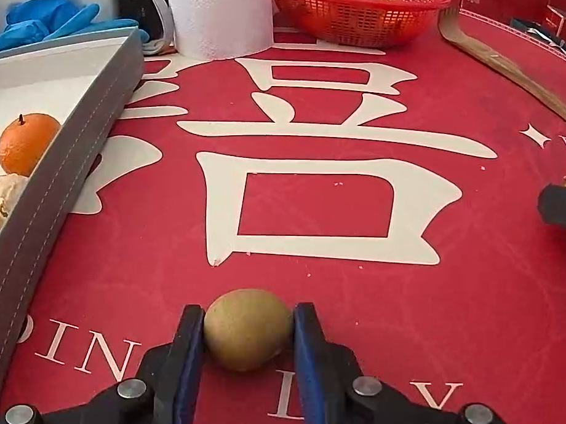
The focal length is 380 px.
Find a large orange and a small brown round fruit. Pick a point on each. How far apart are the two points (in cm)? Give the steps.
Large orange: at (28, 136), depth ≈ 15.9 cm
Small brown round fruit: at (247, 324), depth ≈ 10.5 cm
Gap across the image ≈ 12.8 cm
Depth gap = 15.9 - 10.5 = 5.4 cm
Straight-line distance = √(gap across the image² + depth gap²) = √(12.8² + 5.4²) = 13.9 cm
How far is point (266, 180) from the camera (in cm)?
17.6
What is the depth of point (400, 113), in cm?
21.1
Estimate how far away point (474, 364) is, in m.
0.112
